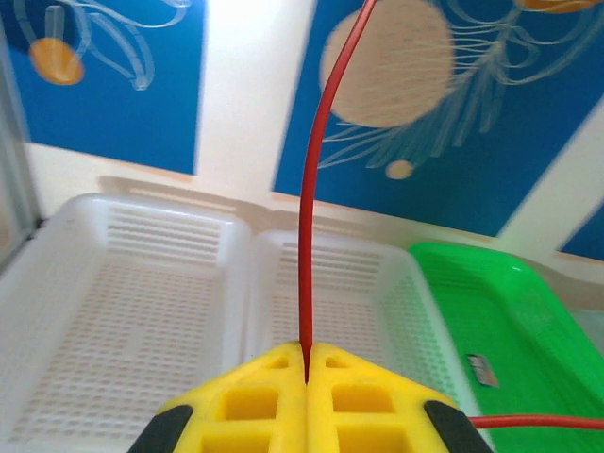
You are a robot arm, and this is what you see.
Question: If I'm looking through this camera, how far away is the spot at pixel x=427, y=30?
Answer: The spot at pixel x=427, y=30 sits about 46 centimetres away.

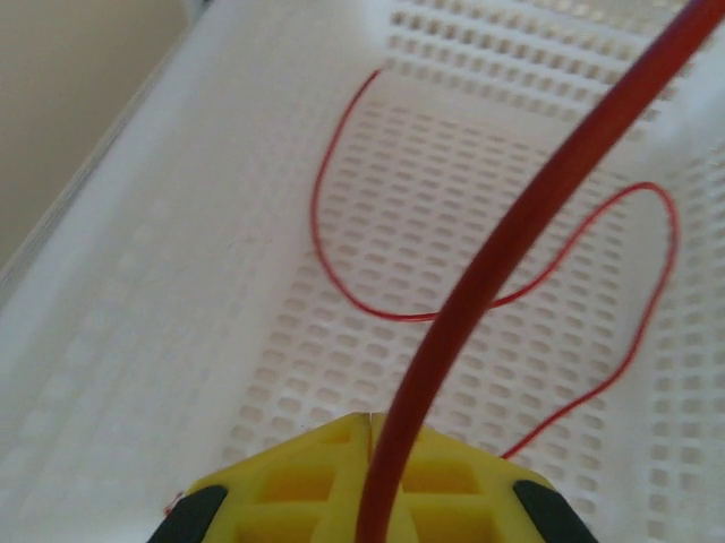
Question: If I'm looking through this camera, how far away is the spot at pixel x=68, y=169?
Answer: The spot at pixel x=68, y=169 sits about 28 centimetres away.

